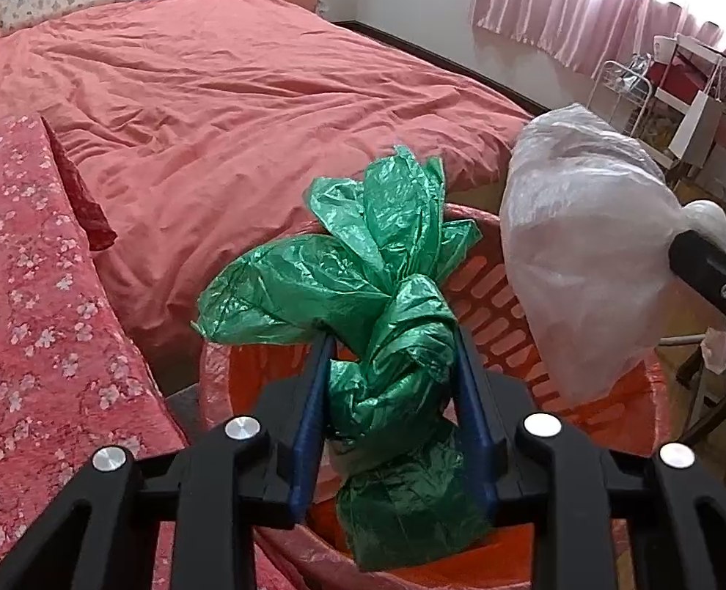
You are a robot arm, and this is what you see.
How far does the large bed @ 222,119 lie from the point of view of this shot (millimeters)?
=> ~858 mm.
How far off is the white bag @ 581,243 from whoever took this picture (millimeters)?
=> ~144 mm.
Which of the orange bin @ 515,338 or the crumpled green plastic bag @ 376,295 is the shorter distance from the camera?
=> The crumpled green plastic bag.
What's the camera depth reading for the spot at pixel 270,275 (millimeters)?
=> ~132 mm.
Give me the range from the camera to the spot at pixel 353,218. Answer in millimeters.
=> ~142 mm.
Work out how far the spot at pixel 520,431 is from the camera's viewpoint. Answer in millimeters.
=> ~76 mm.
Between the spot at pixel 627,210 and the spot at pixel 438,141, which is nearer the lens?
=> The spot at pixel 627,210.
